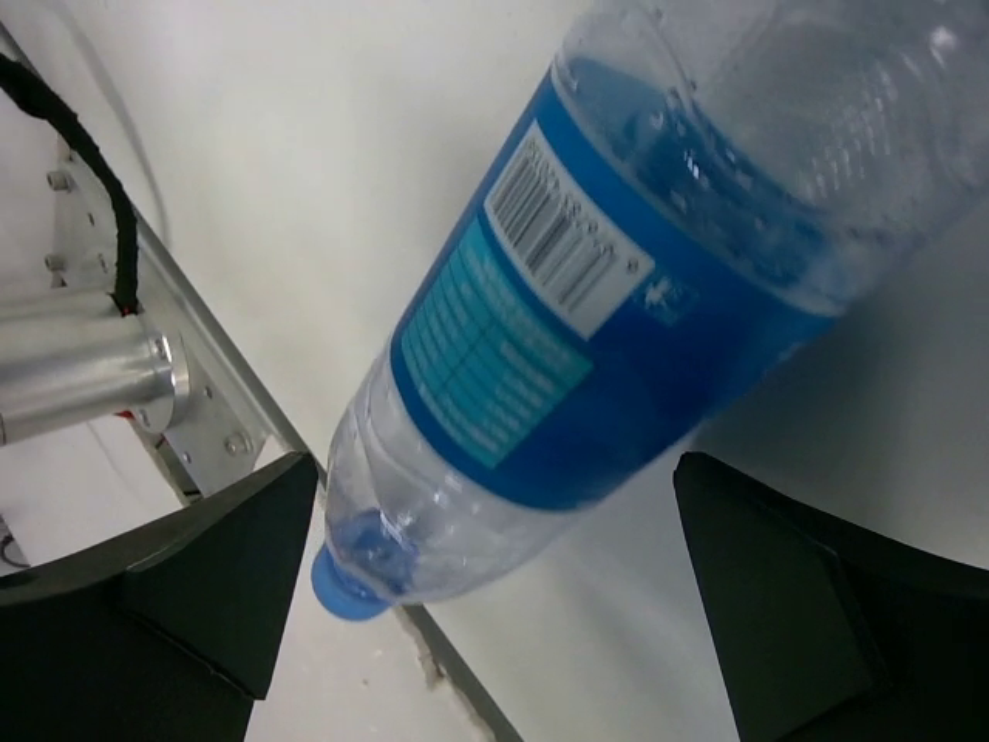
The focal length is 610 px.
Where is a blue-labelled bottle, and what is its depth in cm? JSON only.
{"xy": [719, 169], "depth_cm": 8.2}
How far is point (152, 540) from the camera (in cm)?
9.1
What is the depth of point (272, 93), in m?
0.210
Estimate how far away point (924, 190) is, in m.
0.090
